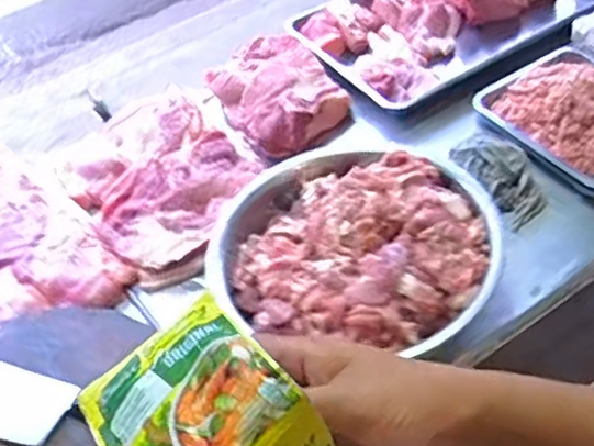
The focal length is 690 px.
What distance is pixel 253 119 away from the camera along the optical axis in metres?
1.217

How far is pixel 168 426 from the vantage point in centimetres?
32.2

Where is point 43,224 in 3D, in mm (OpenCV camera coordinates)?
(-391, 3, 1116)

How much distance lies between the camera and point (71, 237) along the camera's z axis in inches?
43.31

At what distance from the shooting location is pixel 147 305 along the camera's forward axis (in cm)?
104.0

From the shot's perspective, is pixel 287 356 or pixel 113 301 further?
pixel 113 301

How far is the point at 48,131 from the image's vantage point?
8.624 ft

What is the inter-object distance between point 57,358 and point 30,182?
0.415 metres

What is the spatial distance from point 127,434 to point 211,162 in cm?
81.7

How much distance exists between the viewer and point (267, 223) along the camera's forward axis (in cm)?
102.4

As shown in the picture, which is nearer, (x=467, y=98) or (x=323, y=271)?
(x=323, y=271)

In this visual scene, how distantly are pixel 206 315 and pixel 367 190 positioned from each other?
1.837ft

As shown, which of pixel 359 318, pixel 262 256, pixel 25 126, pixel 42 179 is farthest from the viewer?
pixel 25 126

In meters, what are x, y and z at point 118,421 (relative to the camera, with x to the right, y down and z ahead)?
(-0.086, 0.096, 0.343)

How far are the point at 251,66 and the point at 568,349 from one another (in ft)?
3.628

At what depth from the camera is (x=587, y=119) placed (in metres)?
1.054

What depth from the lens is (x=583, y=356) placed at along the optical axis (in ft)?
5.746

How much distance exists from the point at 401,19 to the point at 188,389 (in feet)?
3.880

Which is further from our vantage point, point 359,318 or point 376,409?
point 359,318

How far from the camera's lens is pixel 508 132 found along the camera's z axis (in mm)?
1123

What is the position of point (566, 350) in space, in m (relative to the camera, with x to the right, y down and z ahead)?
(0.709, 0.337, 1.762)

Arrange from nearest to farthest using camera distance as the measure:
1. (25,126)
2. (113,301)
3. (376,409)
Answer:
(376,409) < (113,301) < (25,126)

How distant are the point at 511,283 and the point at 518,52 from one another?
0.535 meters
